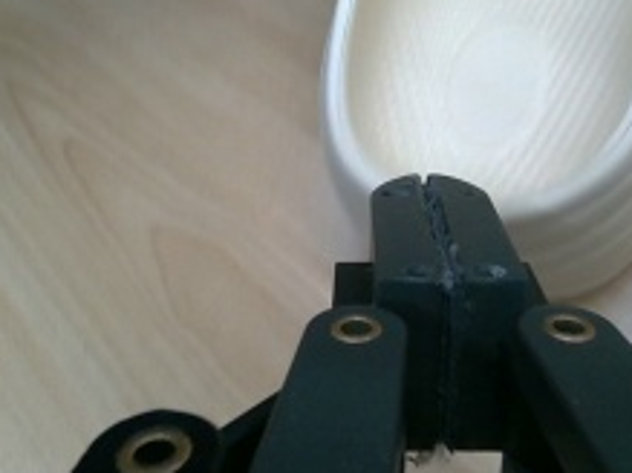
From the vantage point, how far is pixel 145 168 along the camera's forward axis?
21.5 centimetres

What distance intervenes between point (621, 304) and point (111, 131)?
6.94 inches

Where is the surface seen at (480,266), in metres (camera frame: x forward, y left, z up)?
(0.078, -0.021, -0.004)

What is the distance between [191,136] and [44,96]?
0.07 metres

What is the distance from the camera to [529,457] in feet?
0.23

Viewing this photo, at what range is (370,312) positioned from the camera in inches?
2.96

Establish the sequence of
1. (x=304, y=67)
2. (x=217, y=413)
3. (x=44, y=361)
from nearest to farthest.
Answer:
1. (x=217, y=413)
2. (x=44, y=361)
3. (x=304, y=67)

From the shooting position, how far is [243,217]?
0.19 meters

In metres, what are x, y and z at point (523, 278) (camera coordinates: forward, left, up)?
(0.076, -0.026, -0.005)

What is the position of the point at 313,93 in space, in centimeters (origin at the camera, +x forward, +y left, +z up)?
(20.9, 0.1, 4.8)

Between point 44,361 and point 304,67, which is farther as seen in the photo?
point 304,67

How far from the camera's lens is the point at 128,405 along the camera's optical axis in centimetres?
17.8

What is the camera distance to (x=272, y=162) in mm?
200

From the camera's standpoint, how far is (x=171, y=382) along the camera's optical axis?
0.18 m

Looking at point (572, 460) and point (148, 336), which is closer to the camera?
point (572, 460)

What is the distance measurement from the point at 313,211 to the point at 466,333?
114 mm

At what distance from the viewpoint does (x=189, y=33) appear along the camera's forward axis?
24.1 centimetres

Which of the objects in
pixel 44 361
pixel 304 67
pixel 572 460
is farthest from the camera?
pixel 304 67

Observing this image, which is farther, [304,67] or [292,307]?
[304,67]

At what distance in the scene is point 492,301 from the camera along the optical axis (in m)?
0.08

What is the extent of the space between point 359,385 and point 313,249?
0.12 meters

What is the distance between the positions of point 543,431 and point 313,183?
5.33 inches
